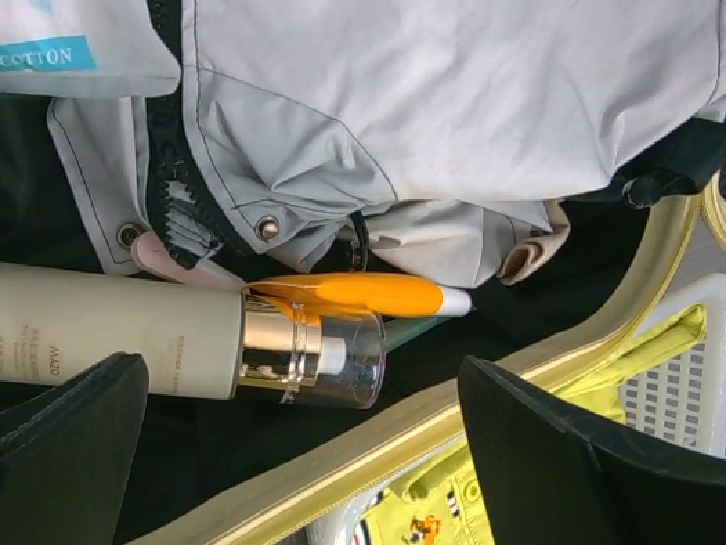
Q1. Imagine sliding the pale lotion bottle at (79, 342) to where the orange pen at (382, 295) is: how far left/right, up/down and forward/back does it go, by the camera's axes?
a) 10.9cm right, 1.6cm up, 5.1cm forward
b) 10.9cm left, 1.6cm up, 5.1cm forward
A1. a

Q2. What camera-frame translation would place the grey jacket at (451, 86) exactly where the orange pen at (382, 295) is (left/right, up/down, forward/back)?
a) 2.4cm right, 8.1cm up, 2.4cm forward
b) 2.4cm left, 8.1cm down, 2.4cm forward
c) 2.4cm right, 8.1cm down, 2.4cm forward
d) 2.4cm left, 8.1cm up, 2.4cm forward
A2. b

